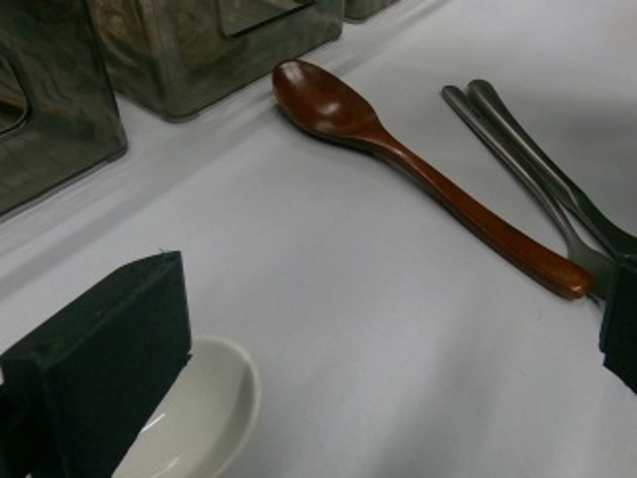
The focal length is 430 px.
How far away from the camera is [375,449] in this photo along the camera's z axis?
0.123m

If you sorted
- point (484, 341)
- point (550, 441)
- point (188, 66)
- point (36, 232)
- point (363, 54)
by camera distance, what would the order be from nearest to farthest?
point (550, 441) → point (484, 341) → point (36, 232) → point (188, 66) → point (363, 54)

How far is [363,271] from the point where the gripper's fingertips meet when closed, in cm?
5.4

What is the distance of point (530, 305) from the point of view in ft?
0.519

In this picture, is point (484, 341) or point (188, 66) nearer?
point (484, 341)

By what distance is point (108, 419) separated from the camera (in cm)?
6.8

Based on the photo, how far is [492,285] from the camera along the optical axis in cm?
16.3

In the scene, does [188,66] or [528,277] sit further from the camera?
[188,66]

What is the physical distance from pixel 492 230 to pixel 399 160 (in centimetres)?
5.3

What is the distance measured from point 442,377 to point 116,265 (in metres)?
0.122

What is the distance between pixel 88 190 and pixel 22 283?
48 mm

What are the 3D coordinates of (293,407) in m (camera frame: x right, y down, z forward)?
(-0.007, 0.051, 0.131)

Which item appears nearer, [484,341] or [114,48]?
[484,341]

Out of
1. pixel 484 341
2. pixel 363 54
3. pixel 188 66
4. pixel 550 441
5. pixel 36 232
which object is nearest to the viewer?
pixel 550 441

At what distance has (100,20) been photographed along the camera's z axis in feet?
0.662

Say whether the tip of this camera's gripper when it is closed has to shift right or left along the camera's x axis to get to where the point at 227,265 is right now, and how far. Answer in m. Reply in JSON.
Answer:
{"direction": "left", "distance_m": 0.053}

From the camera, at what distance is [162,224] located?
178 mm

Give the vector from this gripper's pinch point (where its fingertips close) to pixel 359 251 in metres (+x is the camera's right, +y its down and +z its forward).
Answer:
(-0.003, -0.002, 0.060)

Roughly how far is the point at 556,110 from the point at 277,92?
170mm

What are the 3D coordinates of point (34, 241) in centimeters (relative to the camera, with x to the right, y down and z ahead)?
(-10.4, 0.1, 16.9)

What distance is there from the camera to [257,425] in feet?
0.417

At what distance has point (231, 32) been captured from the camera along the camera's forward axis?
0.216 m

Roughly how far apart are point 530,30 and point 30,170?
35.0 centimetres

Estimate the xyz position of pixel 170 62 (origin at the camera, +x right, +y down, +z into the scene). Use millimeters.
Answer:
(-66, -79, 200)

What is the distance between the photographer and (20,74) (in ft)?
0.504

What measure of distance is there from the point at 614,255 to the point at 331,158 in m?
0.133

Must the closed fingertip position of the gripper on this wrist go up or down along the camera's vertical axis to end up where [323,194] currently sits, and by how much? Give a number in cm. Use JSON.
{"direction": "up", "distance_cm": 2.7}
